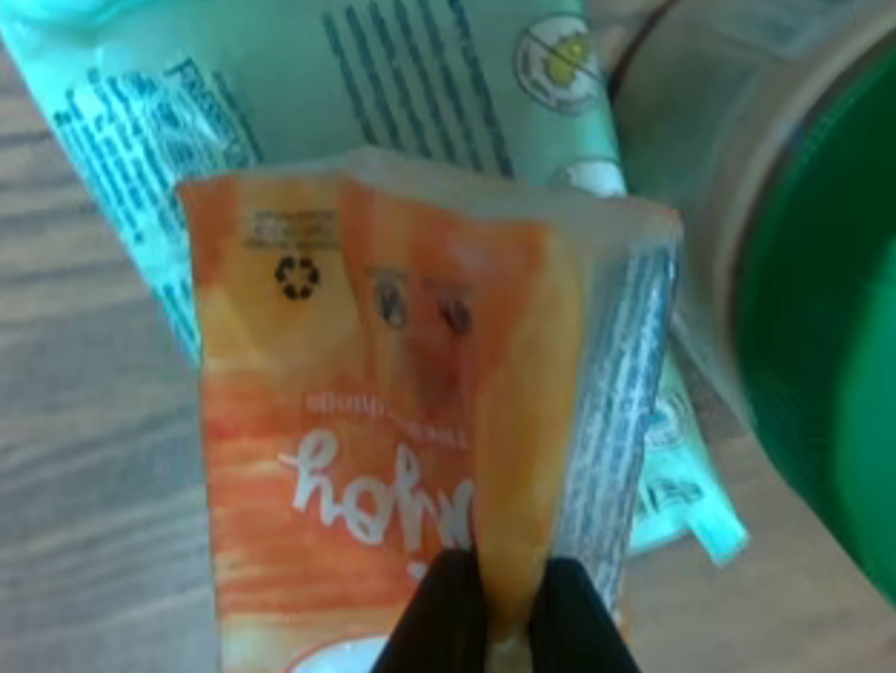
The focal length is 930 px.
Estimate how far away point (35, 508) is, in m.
0.160
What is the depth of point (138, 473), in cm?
16.1
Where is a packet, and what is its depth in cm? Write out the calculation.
Pixel: (362, 21)
Edge pixels: (63, 147), (591, 45)
Span in the image = sqrt((591 - 63)^2 + (147 - 45)^2) = 538 px
Real span ≈ 6.9 cm
Depth = focal length * real span / span in the image = 930 * 6.9 / 538 = 11.9 cm
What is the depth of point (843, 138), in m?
0.086
